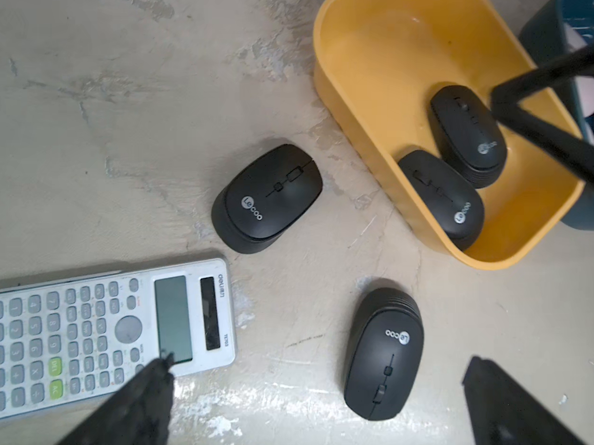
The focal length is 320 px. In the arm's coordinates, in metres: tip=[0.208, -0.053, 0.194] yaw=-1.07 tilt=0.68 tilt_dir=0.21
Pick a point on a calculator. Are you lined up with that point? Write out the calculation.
Calculator: pixel (101, 337)
Where the gripper would land if lowered straight down: (281, 298)
Offset right in the image ≈ -0.126 m
Offset up in the image ≈ -0.020 m
Image right, in the arm's axes = (cos(yaw), sin(yaw)) = (cos(-1.07), sin(-1.07)) = (0.480, -0.877)
Image up, in the arm's axes = (-sin(yaw), cos(yaw)) = (0.877, 0.480)
Move = offset right · image right + offset up · image up = -0.126 · (0.480, -0.877) + (-0.020) · (0.877, 0.480) = (-0.078, 0.101) m
New position = tip + move = (0.208, -0.053) + (-0.078, 0.101) = (0.130, 0.048) m
Distance to move = √((-0.078)² + 0.101²) = 0.128 m
Lined up (within 0.02 m)? 0.128 ≥ 0.02, so no
